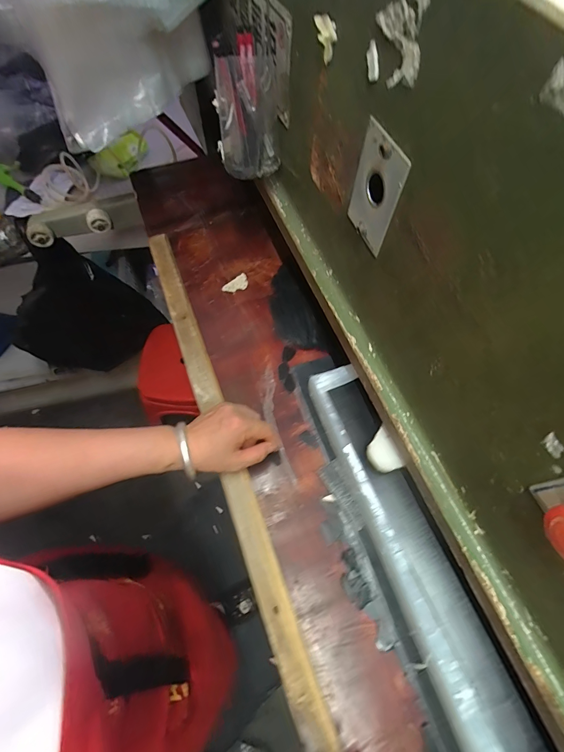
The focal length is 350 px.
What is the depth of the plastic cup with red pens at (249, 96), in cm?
43.5
